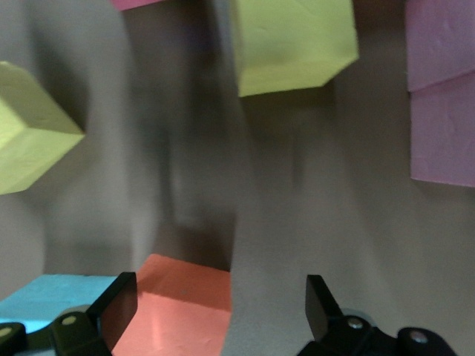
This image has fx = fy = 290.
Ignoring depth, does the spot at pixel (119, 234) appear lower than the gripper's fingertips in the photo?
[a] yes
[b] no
b
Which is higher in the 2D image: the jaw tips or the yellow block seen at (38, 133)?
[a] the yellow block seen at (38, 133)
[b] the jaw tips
a
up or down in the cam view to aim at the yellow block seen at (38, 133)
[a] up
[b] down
a
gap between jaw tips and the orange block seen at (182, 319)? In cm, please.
2.6 centimetres
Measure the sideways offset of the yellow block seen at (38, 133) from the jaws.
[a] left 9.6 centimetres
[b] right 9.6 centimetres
a
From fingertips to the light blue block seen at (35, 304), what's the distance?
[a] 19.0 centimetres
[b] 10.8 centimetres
b
